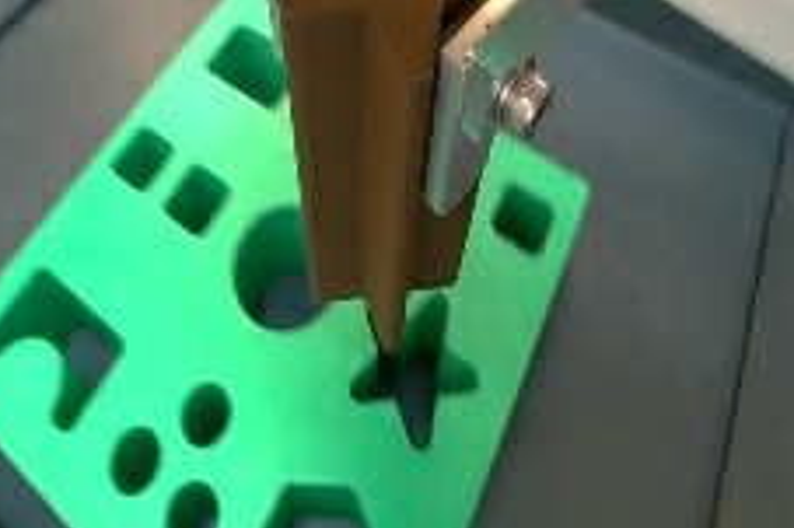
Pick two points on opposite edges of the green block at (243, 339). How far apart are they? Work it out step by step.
Physical size ≈ 22.9 cm
Opposite edges: (43, 226), (485, 475)
Size in pixels = √((485 − 43)² + (475 − 226)²) = 507 px
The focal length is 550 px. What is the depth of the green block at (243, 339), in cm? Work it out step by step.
Depth = focal length × physical size / size in pixels = 550 × 22.9 / 507 = 24.8 cm
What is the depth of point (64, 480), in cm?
22.2
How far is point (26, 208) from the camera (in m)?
0.34
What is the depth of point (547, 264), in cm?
25.9
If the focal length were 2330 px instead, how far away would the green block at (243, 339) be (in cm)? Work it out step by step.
Depth = focal length × physical size / size in pixels = 2330 × 22.9 / 507 = 105.2 cm
